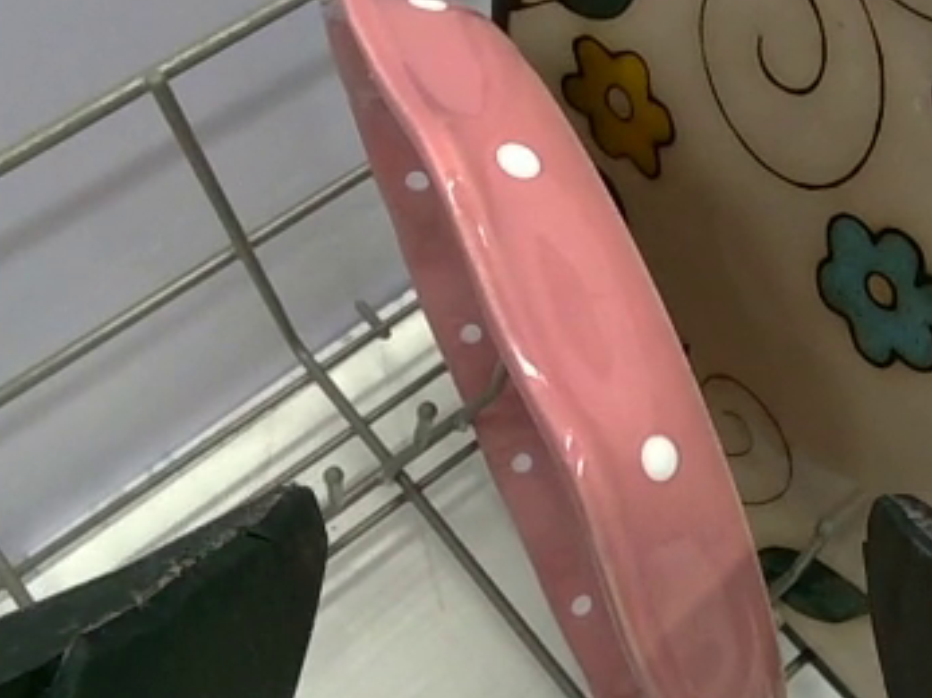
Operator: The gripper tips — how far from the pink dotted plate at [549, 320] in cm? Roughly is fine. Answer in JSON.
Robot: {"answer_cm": 3}
